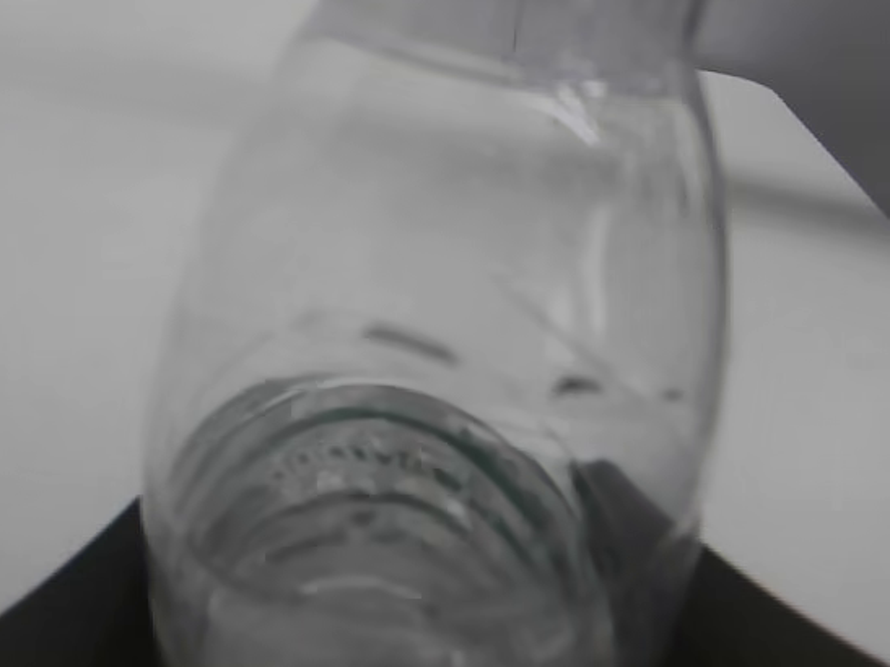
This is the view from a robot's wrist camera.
1. Robot self-check: advance 6 cm in gripper direction; still short of the bottle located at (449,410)? Return a boolean.
true
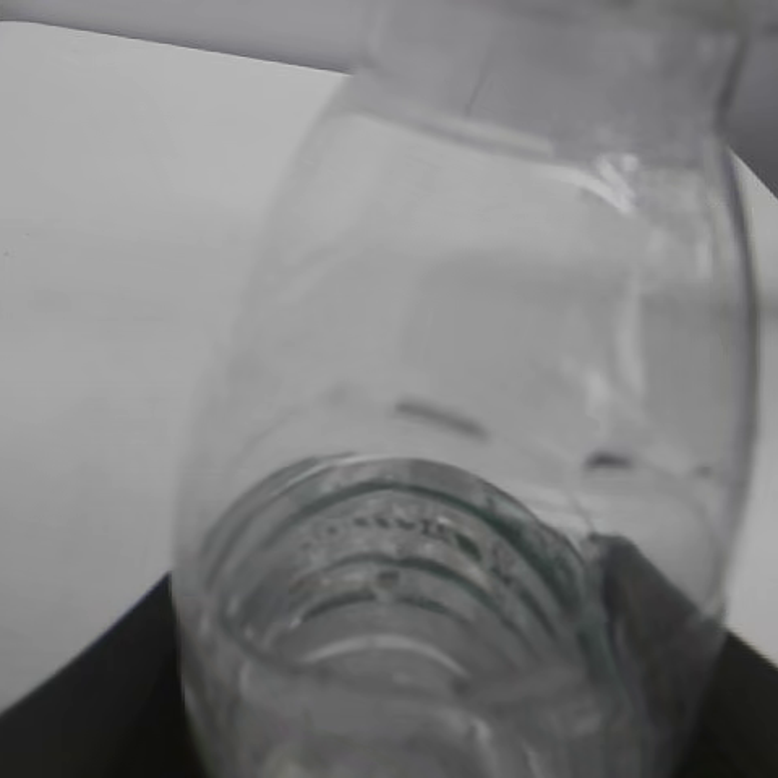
2. Robot self-check: advance 49 cm in gripper direction; still short of the bottle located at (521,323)? Return a boolean.
false
